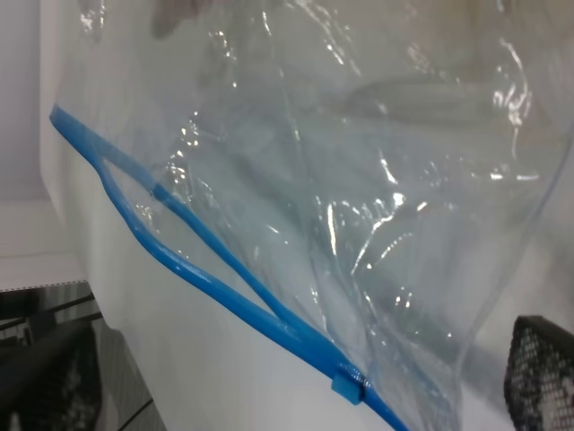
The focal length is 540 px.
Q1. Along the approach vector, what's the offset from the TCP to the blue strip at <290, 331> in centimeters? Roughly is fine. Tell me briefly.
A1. 6 cm or so.

